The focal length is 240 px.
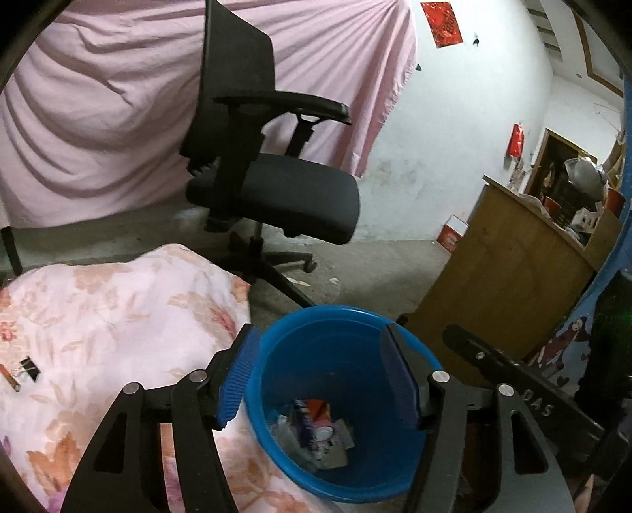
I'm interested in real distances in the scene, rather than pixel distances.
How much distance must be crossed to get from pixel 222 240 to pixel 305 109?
35.17 inches

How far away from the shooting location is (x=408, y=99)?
3.361ft

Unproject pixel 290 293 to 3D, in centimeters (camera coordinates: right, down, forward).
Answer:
(-9.1, 9.3, 82.3)

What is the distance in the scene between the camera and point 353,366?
0.397 meters

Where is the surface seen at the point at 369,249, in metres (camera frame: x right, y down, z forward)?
(0.334, -0.106, 1.523)

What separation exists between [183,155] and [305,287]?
76.0cm

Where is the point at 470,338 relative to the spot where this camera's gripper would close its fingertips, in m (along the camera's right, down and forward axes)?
(0.108, 0.016, 0.010)

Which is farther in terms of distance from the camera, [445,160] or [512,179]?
[512,179]

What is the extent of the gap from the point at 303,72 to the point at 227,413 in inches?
41.62

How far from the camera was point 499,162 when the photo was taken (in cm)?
180.3

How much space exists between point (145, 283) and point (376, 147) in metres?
1.259

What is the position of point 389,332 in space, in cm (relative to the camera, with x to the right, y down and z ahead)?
(3.3, 3.1, 10.6)

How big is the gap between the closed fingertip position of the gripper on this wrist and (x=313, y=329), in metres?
0.213

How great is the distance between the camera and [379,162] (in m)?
1.230

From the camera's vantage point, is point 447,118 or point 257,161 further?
point 447,118

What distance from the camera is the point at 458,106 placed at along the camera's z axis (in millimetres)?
1173

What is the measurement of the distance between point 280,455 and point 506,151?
2.932 metres

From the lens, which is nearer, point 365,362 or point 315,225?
point 365,362

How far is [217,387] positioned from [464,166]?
212.9 centimetres

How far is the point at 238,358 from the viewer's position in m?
0.087

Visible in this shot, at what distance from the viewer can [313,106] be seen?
0.983 ft

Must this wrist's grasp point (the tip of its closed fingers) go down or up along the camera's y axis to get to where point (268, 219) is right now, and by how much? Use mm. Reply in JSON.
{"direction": "up", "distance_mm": 128}

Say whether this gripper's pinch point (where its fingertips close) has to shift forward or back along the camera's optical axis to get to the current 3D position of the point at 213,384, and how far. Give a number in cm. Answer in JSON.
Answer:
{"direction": "back", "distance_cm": 5.9}

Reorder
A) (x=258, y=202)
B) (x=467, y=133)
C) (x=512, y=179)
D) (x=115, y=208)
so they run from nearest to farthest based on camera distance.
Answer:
(x=258, y=202)
(x=115, y=208)
(x=467, y=133)
(x=512, y=179)

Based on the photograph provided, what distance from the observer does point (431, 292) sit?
723 millimetres

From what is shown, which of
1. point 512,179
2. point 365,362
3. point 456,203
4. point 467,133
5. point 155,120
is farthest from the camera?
point 512,179

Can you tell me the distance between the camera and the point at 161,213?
2.802 feet
